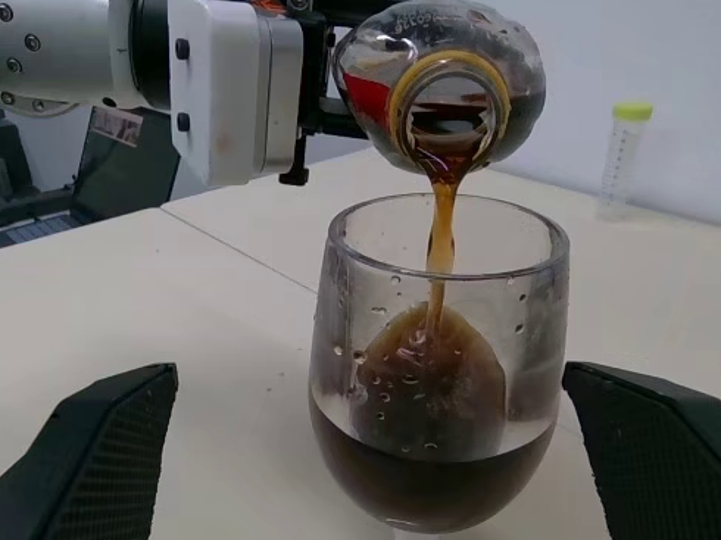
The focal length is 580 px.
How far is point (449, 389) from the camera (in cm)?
13.5
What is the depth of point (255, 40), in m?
0.14
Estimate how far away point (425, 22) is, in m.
0.14
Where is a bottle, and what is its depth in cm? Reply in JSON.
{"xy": [439, 77], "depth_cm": 13.5}
